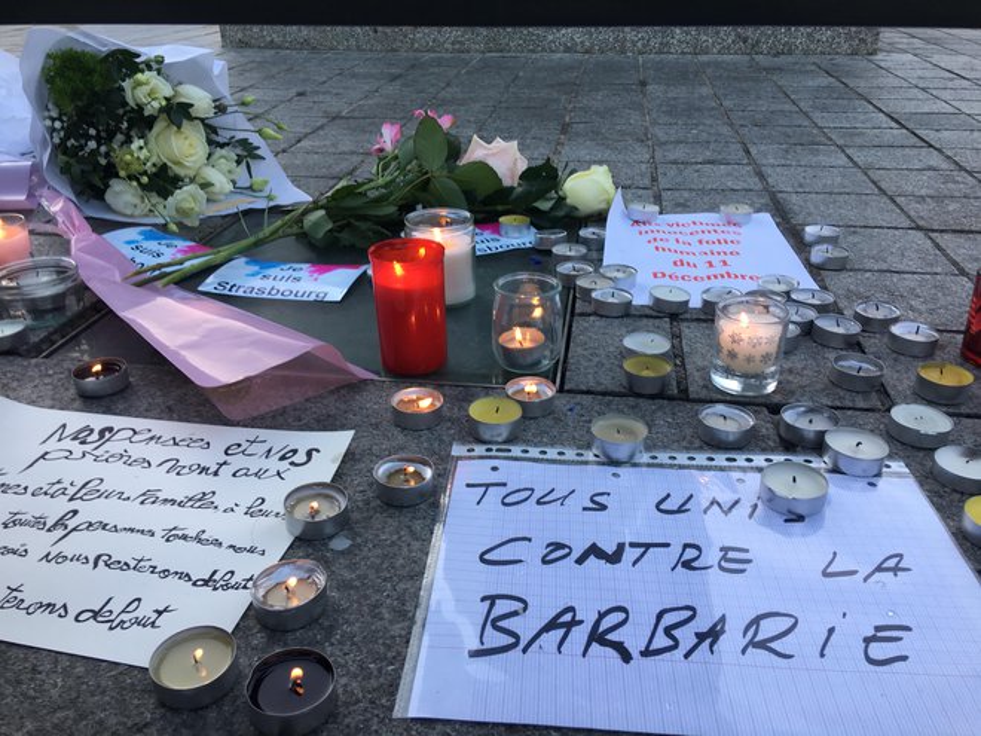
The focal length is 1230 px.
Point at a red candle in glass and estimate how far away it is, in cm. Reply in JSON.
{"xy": [409, 305], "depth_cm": 98.3}
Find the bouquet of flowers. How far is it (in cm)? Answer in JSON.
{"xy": [424, 186], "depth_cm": 129.3}
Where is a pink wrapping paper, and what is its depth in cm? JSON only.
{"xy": [207, 332], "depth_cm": 99.3}
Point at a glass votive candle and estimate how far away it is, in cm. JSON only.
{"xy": [526, 321], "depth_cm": 101.8}
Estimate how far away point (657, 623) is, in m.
0.776
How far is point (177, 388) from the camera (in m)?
1.003
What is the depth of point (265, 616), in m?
0.774
